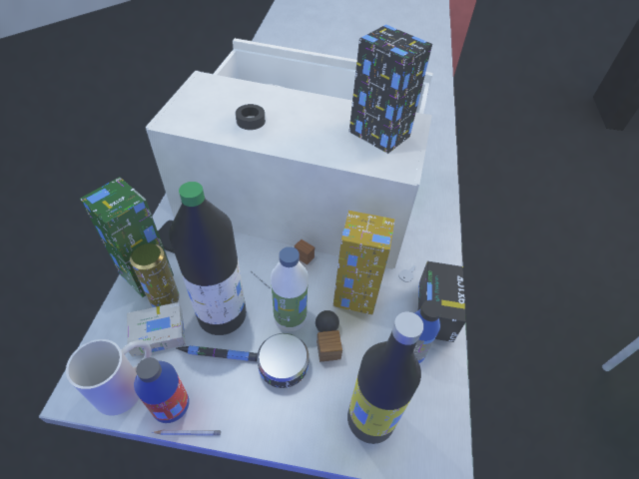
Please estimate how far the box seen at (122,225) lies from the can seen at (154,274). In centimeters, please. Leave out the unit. 9.5
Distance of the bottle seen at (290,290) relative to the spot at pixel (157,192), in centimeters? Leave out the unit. 175.0
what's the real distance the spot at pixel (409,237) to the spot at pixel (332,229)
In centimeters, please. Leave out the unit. 19.5
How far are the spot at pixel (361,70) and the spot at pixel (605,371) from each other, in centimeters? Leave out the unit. 164.5
